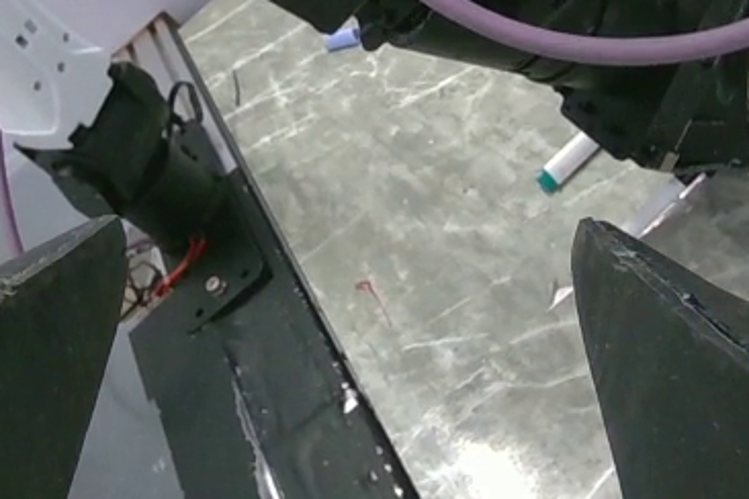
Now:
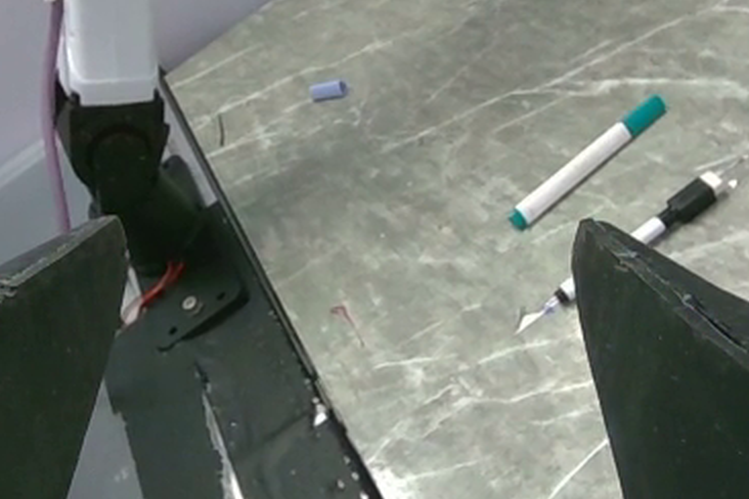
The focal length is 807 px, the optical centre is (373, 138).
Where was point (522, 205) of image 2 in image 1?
[551, 164]
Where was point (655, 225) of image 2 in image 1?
[696, 184]
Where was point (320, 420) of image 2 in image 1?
[350, 406]
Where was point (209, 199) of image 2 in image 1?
[229, 165]
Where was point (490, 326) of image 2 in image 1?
[521, 302]
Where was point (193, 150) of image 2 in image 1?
[211, 112]
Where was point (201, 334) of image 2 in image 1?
[227, 315]
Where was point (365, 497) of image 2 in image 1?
[399, 491]
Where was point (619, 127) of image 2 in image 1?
hidden
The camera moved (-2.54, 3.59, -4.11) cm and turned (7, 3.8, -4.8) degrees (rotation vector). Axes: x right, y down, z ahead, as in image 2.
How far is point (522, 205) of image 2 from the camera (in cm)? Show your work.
In image 1: (551, 164)
Lens distortion: small
Without the rotation = (551, 164) rotated by (-7, -3.8, 4.8) degrees = (491, 275)
Disparity in y = 275 - 205 = 70 px
Pixels from centre = 275 - 138 = 137 px
Depth = (focal length * move down - pixels from centre * move ahead) / disparity = (807 * 3.59 - 137 * (-4.11)) / 70 = (2897.13 - (-563.07)) / 70 = 3460.2 / 70 = 49.4 cm
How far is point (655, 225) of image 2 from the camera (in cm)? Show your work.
In image 1: (696, 184)
Lens distortion: small
Without the rotation = (696, 184) rotated by (-7, -3.8, 4.8) degrees = (631, 306)
Disparity in y = 306 - 225 = 81 px
Pixels from centre = 306 - 138 = 168 px
Depth = (focal length * move down - pixels from centre * move ahead) / disparity = (807 * 3.59 - 168 * (-4.11)) / 81 = (2897.13 - (-690.48)) / 81 = 3587.61 / 81 = 44.3 cm
